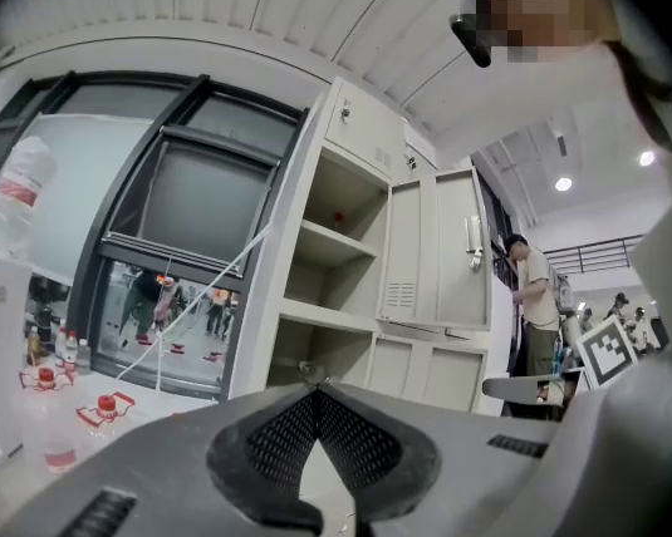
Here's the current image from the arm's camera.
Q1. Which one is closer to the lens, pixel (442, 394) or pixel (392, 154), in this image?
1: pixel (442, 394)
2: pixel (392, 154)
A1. 1: pixel (442, 394)

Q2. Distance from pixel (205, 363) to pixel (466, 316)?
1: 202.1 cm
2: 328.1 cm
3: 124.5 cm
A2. 3: 124.5 cm

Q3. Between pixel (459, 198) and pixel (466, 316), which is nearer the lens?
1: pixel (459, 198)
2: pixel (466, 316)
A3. 2: pixel (466, 316)

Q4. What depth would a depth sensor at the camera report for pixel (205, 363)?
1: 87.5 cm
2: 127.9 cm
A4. 1: 87.5 cm

